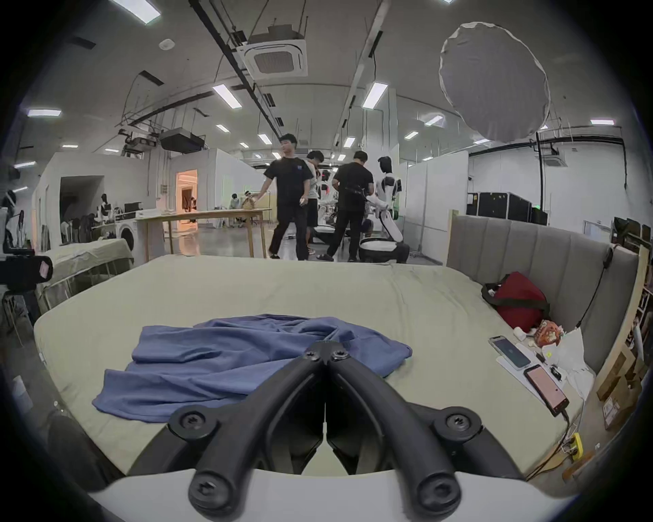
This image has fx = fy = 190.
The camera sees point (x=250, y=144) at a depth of 6.86 m.
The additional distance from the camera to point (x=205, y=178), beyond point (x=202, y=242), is 1.58 m.
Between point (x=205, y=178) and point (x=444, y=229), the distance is 7.41 m.
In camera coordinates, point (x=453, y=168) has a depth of 2.24 m.
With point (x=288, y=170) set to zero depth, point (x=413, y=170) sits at 1.09 m.
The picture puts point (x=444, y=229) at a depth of 2.60 m.
